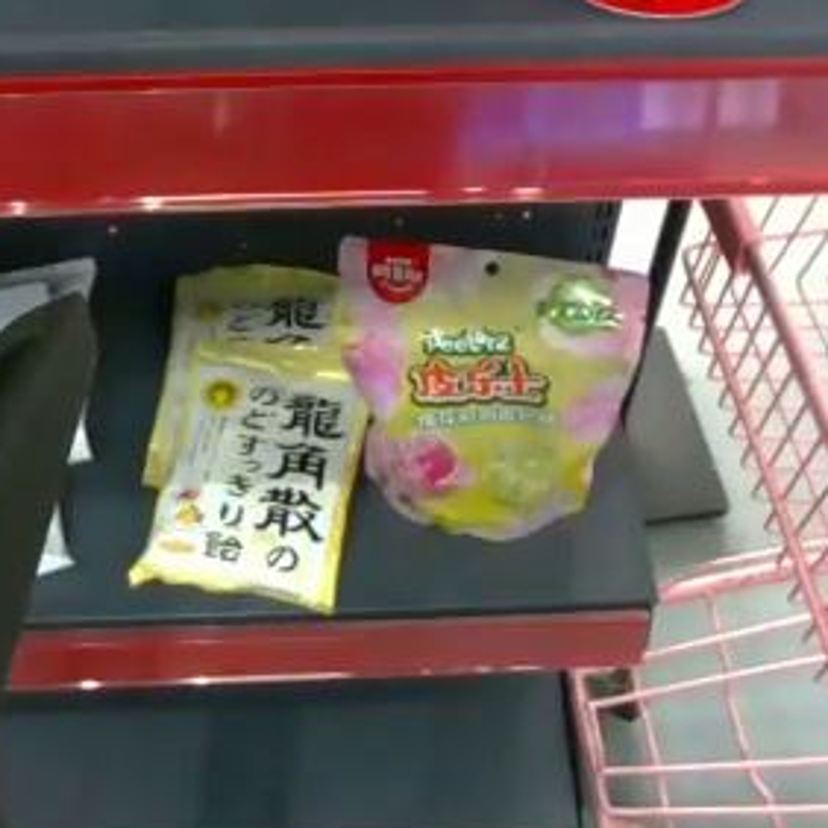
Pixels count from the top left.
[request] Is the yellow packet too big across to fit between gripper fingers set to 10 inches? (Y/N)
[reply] N.
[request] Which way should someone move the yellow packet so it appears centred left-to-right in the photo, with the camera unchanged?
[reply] Right.
